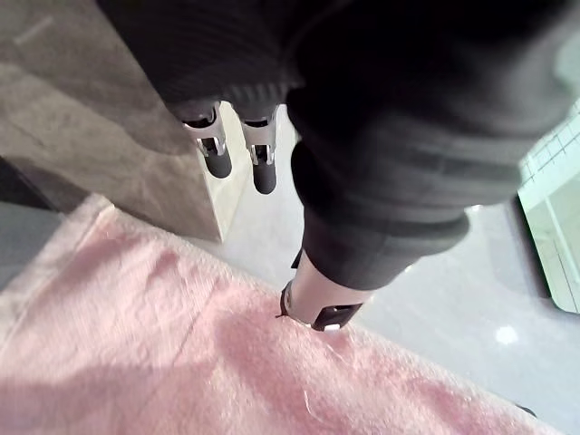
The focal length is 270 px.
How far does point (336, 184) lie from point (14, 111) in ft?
0.614

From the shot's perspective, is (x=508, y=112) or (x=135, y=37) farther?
(x=135, y=37)

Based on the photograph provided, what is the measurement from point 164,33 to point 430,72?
6.2 centimetres

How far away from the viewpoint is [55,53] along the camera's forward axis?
11.1 cm

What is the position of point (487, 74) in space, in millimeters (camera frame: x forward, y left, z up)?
(40, -28, 22)

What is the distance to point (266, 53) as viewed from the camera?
61mm

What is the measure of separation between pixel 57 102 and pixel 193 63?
11.0 centimetres

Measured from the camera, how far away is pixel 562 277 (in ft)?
0.822

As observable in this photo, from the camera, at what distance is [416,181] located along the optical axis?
53mm

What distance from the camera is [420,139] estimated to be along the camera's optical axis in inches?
1.84

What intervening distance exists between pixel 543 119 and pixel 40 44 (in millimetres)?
169

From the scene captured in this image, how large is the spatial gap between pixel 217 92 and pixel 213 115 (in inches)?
1.51

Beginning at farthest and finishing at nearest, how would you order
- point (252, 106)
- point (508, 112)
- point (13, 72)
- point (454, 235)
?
point (13, 72), point (252, 106), point (454, 235), point (508, 112)

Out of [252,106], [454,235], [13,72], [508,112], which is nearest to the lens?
[508,112]

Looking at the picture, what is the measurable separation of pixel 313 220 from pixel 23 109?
173 mm

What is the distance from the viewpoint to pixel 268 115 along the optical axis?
115 mm

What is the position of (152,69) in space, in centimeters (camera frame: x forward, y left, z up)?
(7.7, 4.0, 4.4)

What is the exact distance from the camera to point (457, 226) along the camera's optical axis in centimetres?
6.3

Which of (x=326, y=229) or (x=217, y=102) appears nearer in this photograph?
(x=326, y=229)

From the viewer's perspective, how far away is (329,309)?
4.09 inches

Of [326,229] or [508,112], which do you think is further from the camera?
[326,229]

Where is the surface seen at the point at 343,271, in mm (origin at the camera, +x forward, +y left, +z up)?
(80, -13, -13)

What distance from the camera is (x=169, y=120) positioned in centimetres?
13.0
